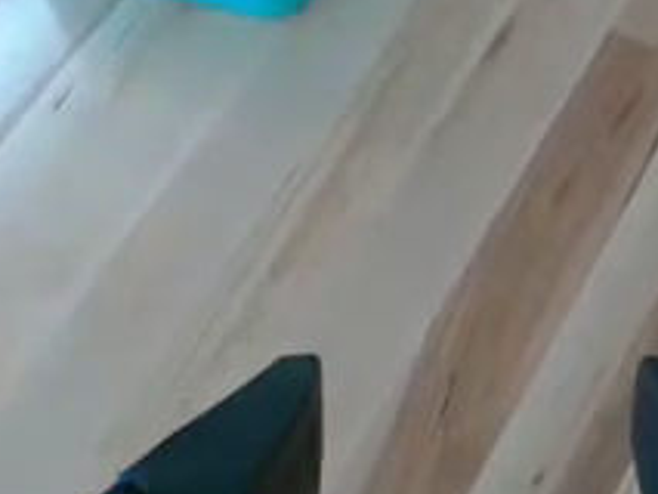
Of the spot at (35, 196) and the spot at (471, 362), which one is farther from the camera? The spot at (35, 196).
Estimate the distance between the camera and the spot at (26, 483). Roughly 38.7 centimeters.
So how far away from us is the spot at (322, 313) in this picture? Roughly 39.3 centimeters.
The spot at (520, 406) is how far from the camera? Roughly 35.8 centimeters.
